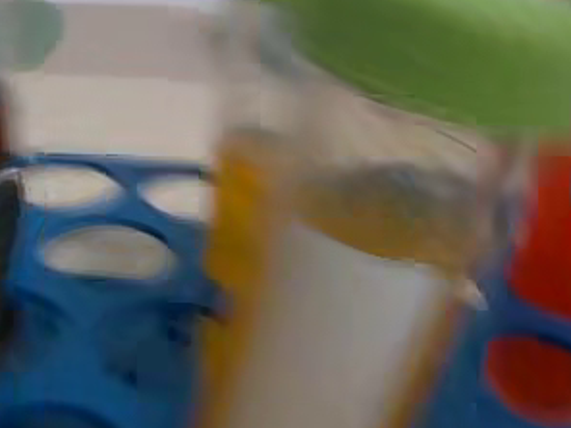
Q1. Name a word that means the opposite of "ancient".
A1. Modern

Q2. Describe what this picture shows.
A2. A blurry close-up of a clear container with a green top, a white label and yellow-orange contents, in front of a blue rack with round holes and some red objects.

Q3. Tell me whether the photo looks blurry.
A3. Yes, it's quite blurry.

Q4. Calculate the distance from the spot at pixel (363, 261) to the spot at pixel (465, 6). Answer in centimetres. Leave out the unit.
A4. 3.2

Q5. Depth estimate for the green cap at (446, 33), please. Answer in centimetres. Leave out the unit.
A5. 8.1

Q6. Determine the distance from the green cap at (446, 33) to the spot at pixel (502, 334). Answer in centimetres. Leave out the unit.
A6. 10.2

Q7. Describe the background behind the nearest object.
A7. Behind it are a blue frame with round holes and a pale, whitish surface.

